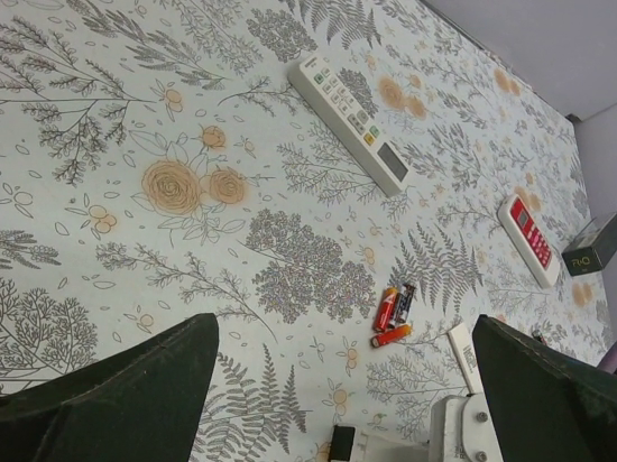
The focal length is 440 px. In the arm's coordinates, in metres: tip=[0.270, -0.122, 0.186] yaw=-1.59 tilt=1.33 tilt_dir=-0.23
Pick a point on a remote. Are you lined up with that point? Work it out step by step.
Remote: at (312, 77)
Where the gripper would land if it went straight down: (168, 376)
Offset right in the image: about 0.072 m
Offset up in the image: about 0.261 m
Image right, in the arm's axes = (cos(yaw), sin(yaw)) = (cos(-1.59), sin(-1.59)) = (-0.019, -1.000)
Image up, in the arm's axes = (-sin(yaw), cos(yaw)) = (1.000, -0.019)
Move = offset right * image right + offset up * image up = 0.072 * (-0.019, -1.000) + 0.261 * (1.000, -0.019) = (0.260, -0.077) m
Goal = tip + move = (0.270, -0.122) + (0.260, -0.077) = (0.530, -0.199) m
Distance to move = sqrt(0.260^2 + (-0.077)^2) = 0.271 m
Lined up (within 0.02 m)? 0.271 >= 0.02, so no
